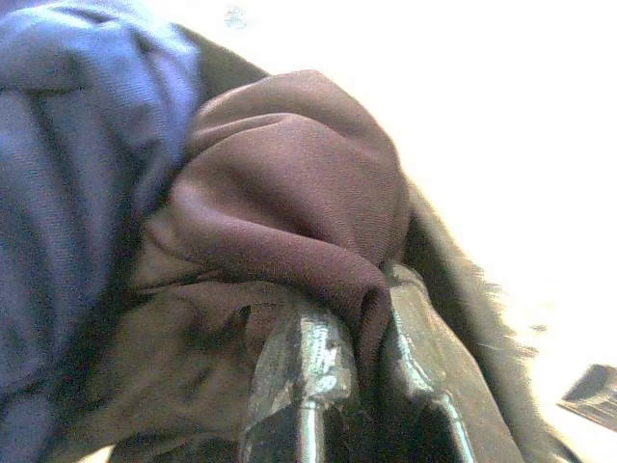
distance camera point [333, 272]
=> It's 0.069m away.
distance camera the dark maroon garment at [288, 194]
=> It's 0.080m away.
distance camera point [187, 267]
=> It's 0.097m away.
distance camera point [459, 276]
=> It's 0.099m away.
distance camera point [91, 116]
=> It's 0.100m away.
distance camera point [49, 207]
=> It's 0.098m away.
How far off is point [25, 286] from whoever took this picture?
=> Somewhere near 0.099m.
